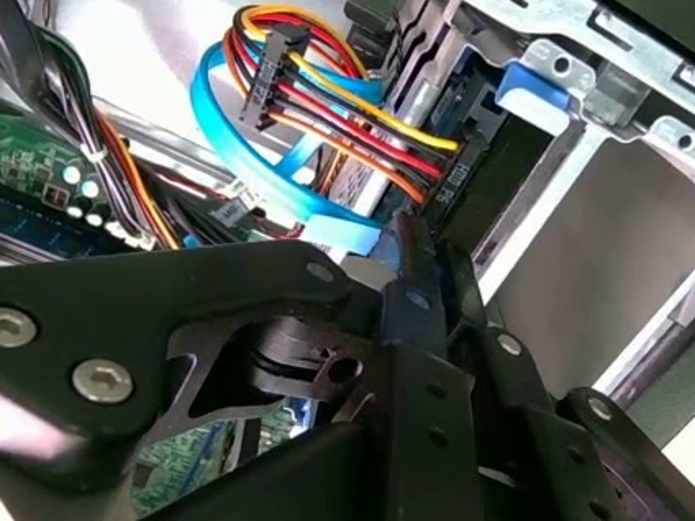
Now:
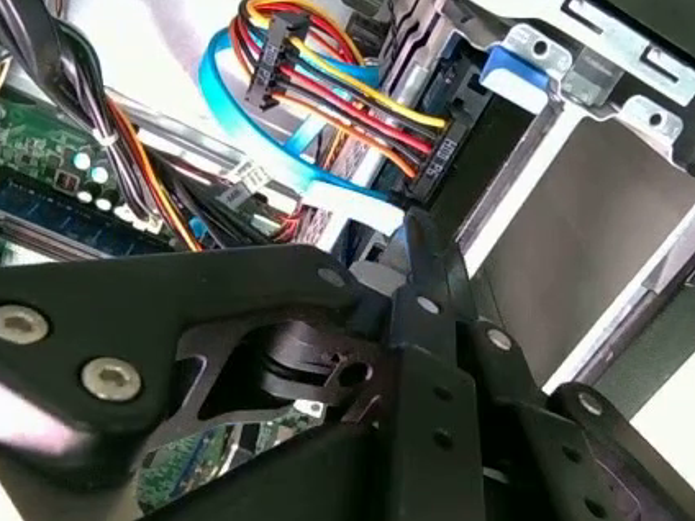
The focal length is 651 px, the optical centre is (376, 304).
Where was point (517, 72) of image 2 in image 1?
[535, 92]
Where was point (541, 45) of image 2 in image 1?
[563, 61]
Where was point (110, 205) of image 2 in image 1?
[101, 221]
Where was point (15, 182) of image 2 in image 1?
[2, 197]
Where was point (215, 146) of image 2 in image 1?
[211, 159]
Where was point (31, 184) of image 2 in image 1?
[19, 198]
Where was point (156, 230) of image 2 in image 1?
[148, 247]
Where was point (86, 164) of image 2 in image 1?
[75, 178]
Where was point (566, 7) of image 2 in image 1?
[592, 22]
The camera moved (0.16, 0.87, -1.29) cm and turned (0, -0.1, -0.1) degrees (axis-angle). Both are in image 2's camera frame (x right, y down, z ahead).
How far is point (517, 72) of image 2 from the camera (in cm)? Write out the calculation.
In image 1: (535, 92)
Lens distortion: small
With the camera's turn undone = (535, 92) rotated by (0, 0.1, 0.1) degrees = (537, 92)
Parallax in x = 537 − 517 = 20 px
Pixels from centre = 537 − 376 = 161 px
Depth = (focal length × move right − pixels from centre × move ahead) / parallax = (651 × 0.16 − 161 × (-1.29)) / 20 = (104.16 − (-207.69)) / 20 = 311.85 / 20 = 15.6 cm
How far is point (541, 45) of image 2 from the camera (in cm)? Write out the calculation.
In image 1: (563, 61)
Lens distortion: small
With the camera's turn undone = (563, 61) rotated by (0, 0.1, 0.1) degrees = (565, 61)
Parallax in x = 565 − 541 = 24 px
Pixels from centre = 565 − 376 = 189 px
Depth = (focal length × move right − pixels from centre × move ahead) / parallax = (651 × 0.16 − 189 × (-1.29)) / 24 = (104.16 − (-243.81)) / 24 = 347.97 / 24 = 14.5 cm
